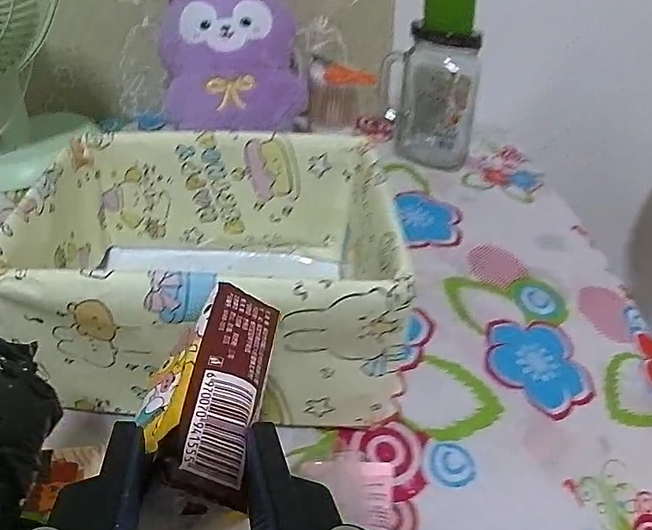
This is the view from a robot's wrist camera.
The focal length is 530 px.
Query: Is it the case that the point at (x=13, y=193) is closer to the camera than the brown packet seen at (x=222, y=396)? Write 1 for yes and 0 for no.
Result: 0
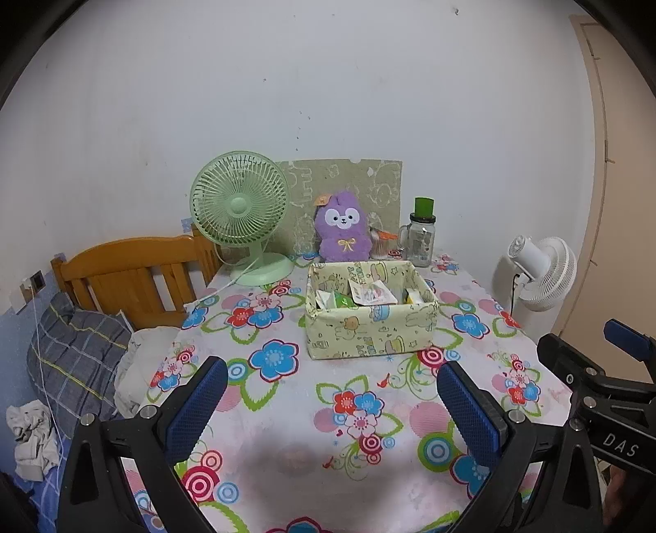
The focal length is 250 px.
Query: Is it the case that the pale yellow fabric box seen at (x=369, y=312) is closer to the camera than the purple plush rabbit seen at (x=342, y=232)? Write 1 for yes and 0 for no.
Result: 1
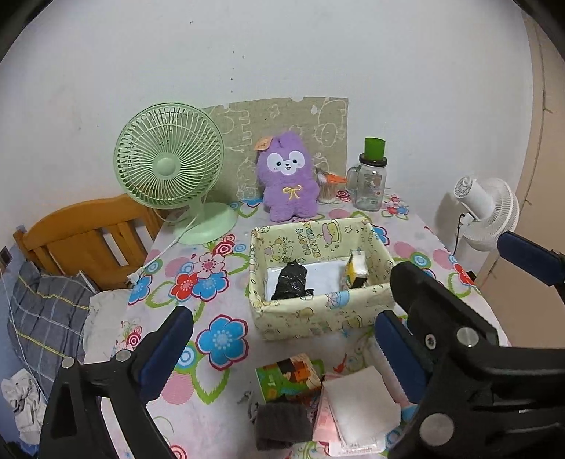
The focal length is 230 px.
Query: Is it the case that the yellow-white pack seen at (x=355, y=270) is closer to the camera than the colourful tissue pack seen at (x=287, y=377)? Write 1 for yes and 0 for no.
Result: 0
